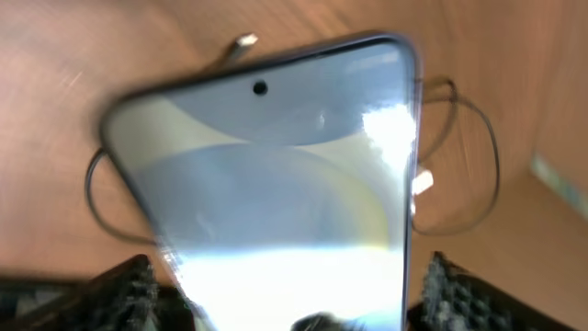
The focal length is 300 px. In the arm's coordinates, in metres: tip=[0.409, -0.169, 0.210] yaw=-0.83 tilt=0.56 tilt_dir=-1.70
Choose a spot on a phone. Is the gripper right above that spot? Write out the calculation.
Phone: pixel (313, 242)
Going straight down, the gripper lands at: (187, 3)
Error right in the image ≈ 0.010 m
Error up in the image ≈ 0.004 m
Image right, in the arm's axes = (cos(yaw), sin(yaw)) = (cos(-0.83), sin(-0.83)) = (0.675, -0.738)
Image up, in the arm's axes = (-sin(yaw), cos(yaw)) = (0.738, 0.675)
Move = error right * image right + error up * image up = 0.010 * (0.675, -0.738) + 0.004 * (0.738, 0.675) = (0.010, -0.005) m
Target = tip + move = (0.409, -0.169) + (0.010, -0.005) = (0.419, -0.174) m
Length of the move = sqrt(0.010^2 + (-0.005)^2) = 0.011 m
Lined up (within 0.02 m)? 0.011 < 0.02, so yes
